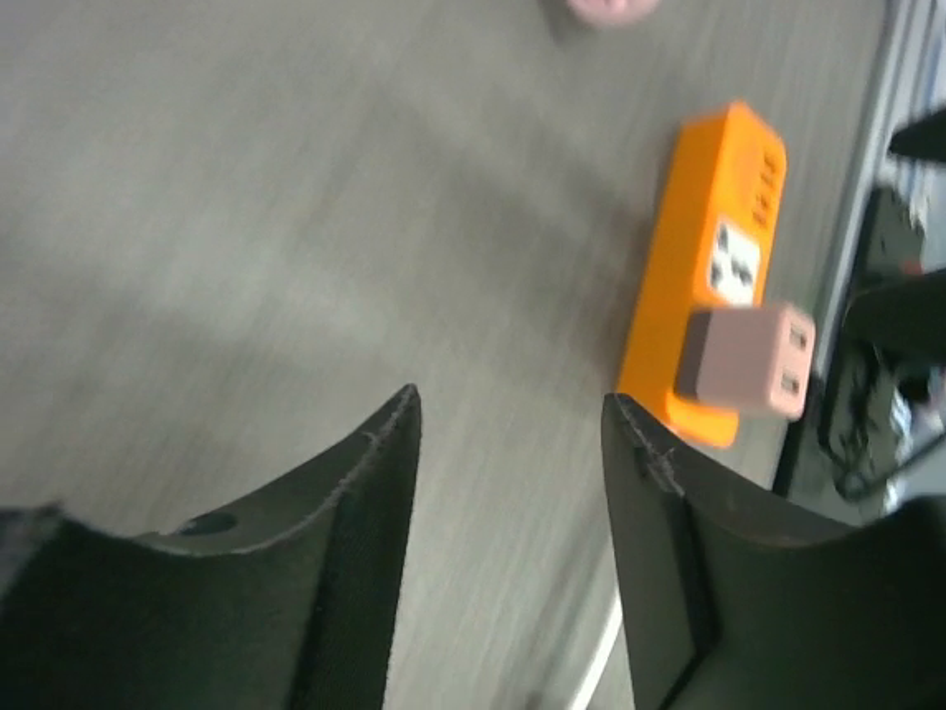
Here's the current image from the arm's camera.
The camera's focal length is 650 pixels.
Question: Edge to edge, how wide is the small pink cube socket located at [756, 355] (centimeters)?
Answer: 4.0

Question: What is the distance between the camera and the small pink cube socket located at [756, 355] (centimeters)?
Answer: 24.3

